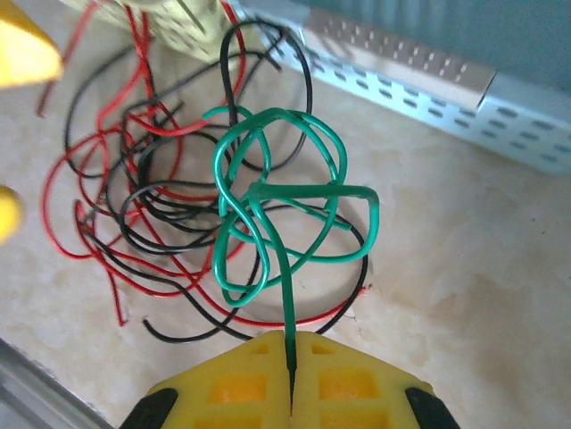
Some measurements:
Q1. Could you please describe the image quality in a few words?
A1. Slightly soft and a little hazy.

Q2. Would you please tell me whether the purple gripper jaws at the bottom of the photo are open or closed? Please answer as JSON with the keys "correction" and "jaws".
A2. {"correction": "The gripper jaws are yellow, not purple.", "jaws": "closed"}

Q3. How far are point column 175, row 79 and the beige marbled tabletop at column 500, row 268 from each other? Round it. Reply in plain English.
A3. I get 0.25 m.

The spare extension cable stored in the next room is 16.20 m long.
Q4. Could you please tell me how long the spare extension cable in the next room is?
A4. The spare extension cable is 16.20 m long.

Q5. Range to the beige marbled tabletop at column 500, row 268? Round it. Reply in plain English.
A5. About 0.19 m.

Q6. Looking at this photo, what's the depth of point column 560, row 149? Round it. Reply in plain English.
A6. Looks like 0.16 m.

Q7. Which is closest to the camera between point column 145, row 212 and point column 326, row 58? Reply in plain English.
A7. It looks like point column 326, row 58 is nearer.

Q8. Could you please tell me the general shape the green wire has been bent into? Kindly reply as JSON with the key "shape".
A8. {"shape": "tangled loops"}

